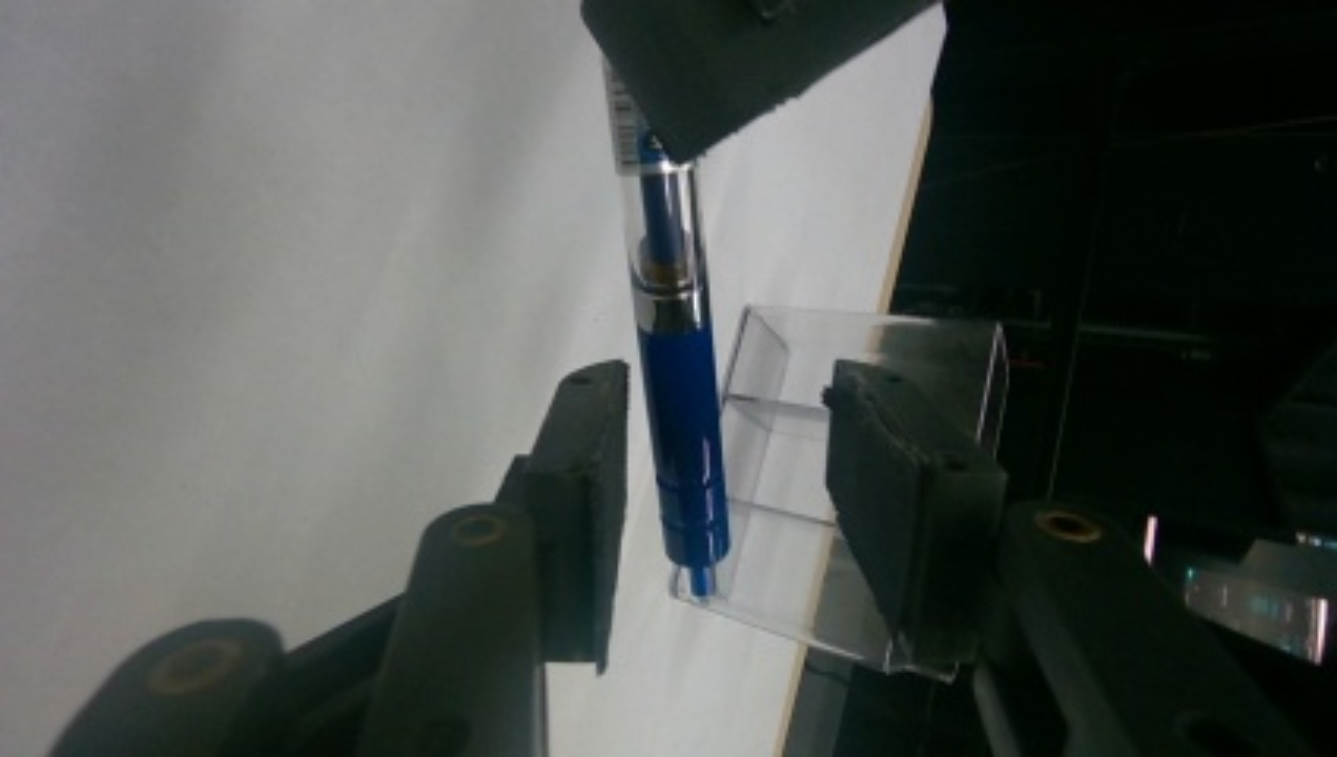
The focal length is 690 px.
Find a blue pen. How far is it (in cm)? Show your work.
Pixel: (670, 298)
Edges: (637, 333), (709, 325)
Size in pixels = sqrt((709 - 637)^2 + (333 - 325)^2) = 72 px
Actual size ≈ 1.1 cm
Depth = focal length * actual size / size in pixels = 690 * 1.1 / 72 = 10.5 cm
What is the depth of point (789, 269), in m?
0.328
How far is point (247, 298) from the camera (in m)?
0.123
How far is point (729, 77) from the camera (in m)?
0.072
